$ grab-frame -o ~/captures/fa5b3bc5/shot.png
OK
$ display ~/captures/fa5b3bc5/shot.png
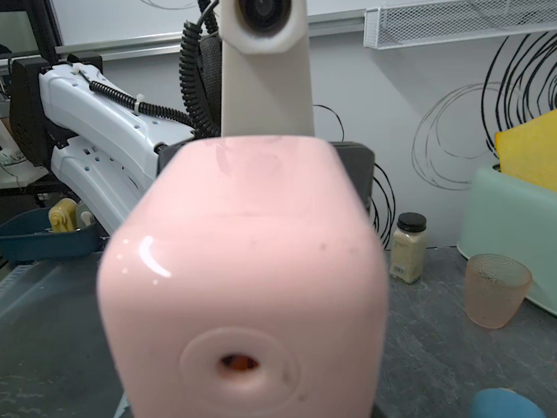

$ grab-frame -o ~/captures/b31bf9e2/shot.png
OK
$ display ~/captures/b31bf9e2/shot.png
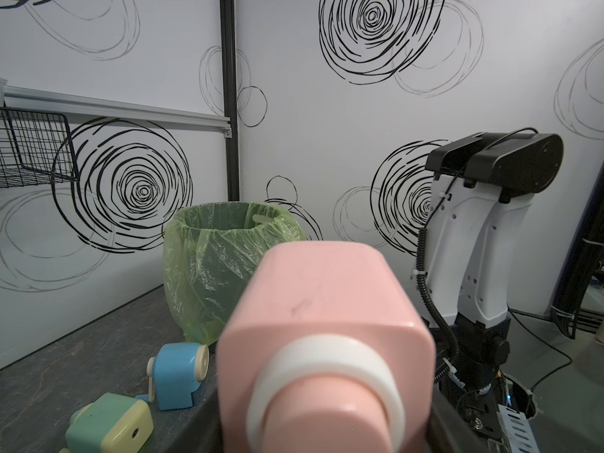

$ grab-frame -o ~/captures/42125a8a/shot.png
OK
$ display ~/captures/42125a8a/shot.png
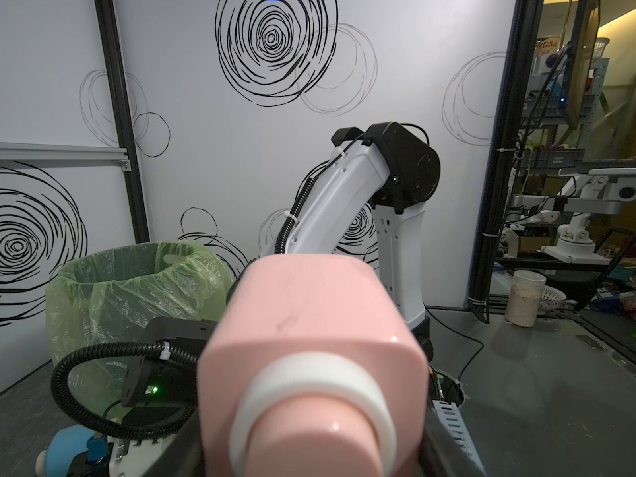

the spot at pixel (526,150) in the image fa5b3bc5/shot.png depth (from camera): 536 millimeters.
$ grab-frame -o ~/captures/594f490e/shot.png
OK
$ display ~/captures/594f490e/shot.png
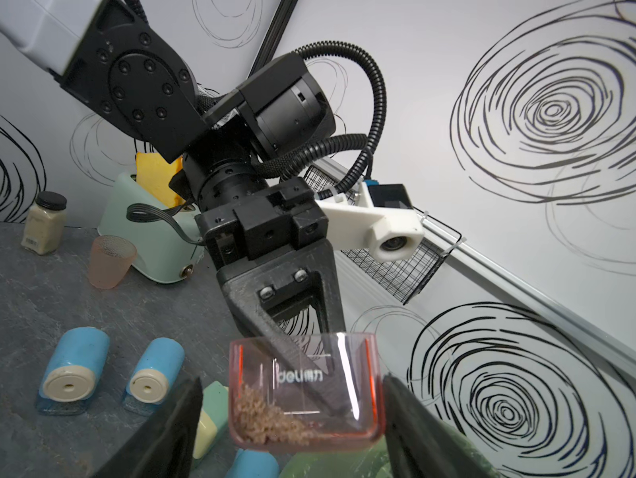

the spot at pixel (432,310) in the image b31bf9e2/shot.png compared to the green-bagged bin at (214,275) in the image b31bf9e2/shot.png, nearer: The spot at pixel (432,310) in the image b31bf9e2/shot.png.
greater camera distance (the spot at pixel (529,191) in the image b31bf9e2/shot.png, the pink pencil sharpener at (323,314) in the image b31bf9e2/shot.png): The spot at pixel (529,191) in the image b31bf9e2/shot.png.
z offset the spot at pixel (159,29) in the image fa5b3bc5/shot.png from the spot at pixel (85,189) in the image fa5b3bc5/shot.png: 208 millimeters.
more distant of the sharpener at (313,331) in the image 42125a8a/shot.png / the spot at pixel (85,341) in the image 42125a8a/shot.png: The spot at pixel (85,341) in the image 42125a8a/shot.png.
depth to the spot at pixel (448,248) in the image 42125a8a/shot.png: 753 millimeters.
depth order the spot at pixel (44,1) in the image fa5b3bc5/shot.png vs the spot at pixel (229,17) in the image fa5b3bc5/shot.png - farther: The spot at pixel (44,1) in the image fa5b3bc5/shot.png.
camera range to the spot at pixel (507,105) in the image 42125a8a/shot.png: 637 millimeters.
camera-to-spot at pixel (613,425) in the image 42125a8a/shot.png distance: 446 millimeters.
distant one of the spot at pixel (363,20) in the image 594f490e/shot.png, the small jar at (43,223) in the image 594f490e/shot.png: The spot at pixel (363,20) in the image 594f490e/shot.png.
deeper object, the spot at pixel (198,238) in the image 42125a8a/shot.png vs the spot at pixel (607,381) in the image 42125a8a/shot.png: The spot at pixel (198,238) in the image 42125a8a/shot.png.
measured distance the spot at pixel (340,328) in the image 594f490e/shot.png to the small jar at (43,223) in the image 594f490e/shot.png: 590 millimeters.
